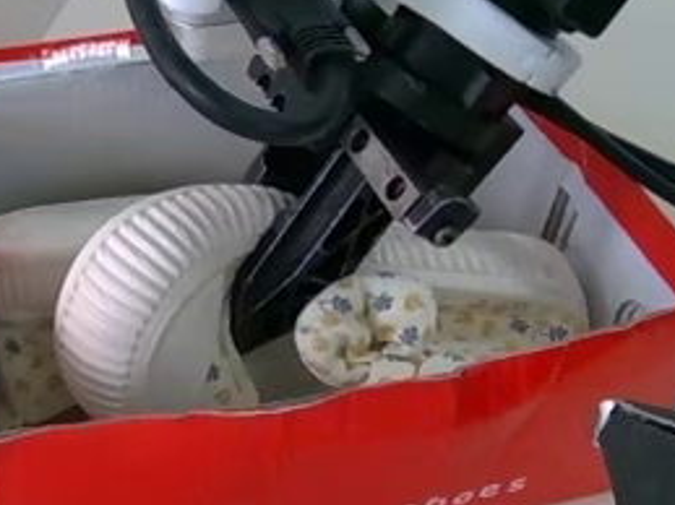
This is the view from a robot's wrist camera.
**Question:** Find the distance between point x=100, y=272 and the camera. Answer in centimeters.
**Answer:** 26.8 centimeters

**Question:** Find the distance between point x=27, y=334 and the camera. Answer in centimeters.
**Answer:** 30.7 centimeters

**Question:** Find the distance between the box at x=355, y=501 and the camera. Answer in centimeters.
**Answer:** 26.7 centimeters

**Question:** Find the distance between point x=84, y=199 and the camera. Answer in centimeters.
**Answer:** 35.6 centimeters

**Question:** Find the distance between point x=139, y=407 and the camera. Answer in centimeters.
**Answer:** 27.0 centimeters

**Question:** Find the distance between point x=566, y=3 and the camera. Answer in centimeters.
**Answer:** 25.0 centimeters

